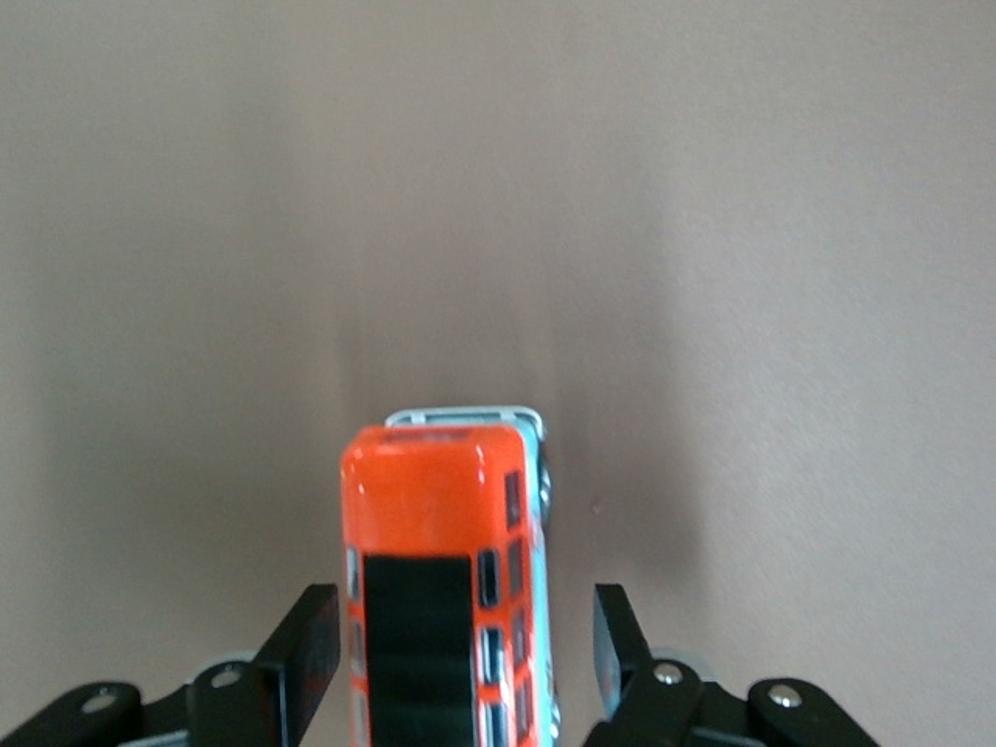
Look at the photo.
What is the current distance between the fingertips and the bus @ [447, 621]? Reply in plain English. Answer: 3.1 cm away.
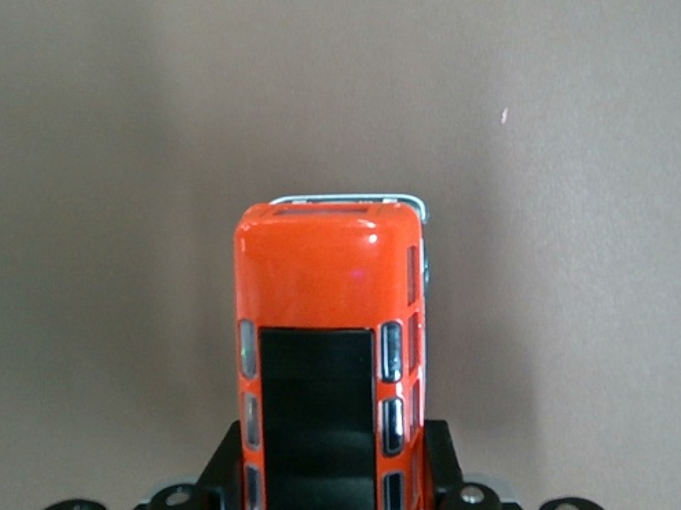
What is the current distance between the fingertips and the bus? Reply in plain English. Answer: 7.4 cm away.
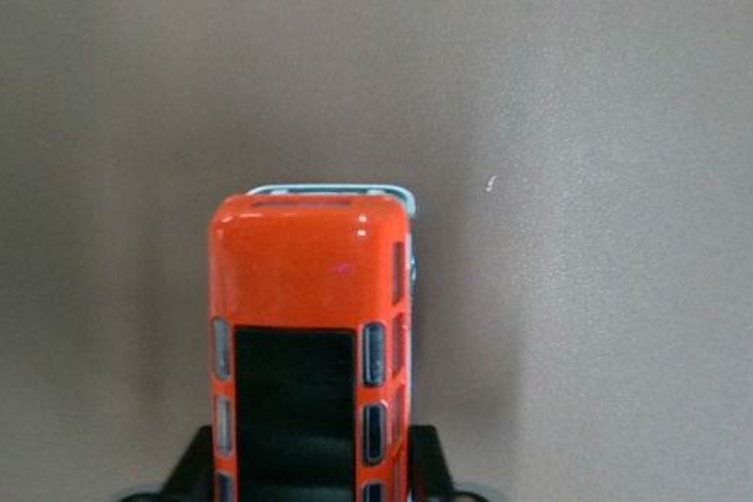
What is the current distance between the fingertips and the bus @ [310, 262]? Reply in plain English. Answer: 6.9 cm away.
